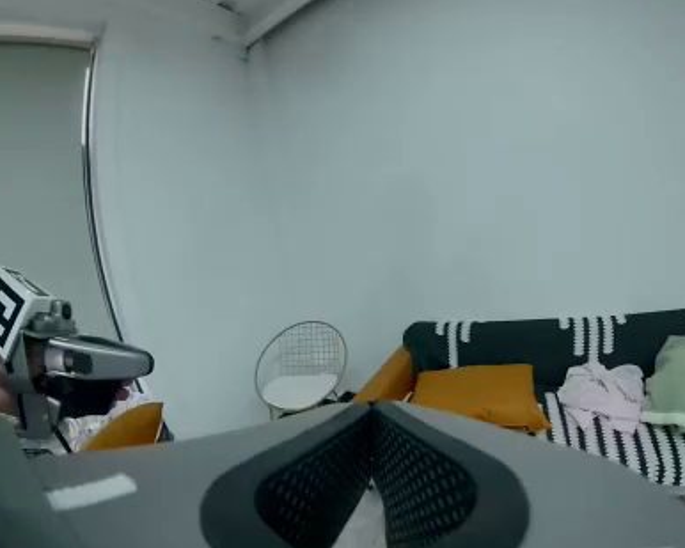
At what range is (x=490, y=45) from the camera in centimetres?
106.9

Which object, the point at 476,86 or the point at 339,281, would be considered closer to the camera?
the point at 476,86

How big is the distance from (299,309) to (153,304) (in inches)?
40.31

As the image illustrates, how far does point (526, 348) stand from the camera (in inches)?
48.63

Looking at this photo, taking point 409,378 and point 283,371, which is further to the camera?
point 283,371

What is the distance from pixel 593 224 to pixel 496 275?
1.918 ft

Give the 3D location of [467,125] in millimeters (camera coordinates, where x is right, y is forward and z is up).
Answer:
(660, 1244, 815)

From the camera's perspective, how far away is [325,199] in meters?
1.805

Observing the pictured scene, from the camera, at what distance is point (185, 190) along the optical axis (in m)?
1.596

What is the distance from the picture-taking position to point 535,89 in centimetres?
101.1

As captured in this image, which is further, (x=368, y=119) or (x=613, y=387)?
(x=368, y=119)

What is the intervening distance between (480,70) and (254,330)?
217.2 centimetres

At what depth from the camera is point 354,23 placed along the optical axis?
1455 millimetres

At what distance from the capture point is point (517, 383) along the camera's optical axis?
3.541ft

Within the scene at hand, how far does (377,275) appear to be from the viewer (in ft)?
5.588

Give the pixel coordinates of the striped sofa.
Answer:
[666, 449]

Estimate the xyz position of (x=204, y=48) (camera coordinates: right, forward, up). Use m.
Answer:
(-1.121, 1.643, 1.736)

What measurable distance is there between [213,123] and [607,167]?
8.040 feet
